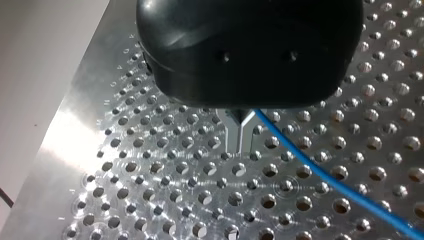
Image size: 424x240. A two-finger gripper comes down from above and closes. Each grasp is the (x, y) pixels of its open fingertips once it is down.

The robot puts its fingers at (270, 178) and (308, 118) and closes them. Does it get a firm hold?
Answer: Yes

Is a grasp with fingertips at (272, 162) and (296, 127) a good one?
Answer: Yes

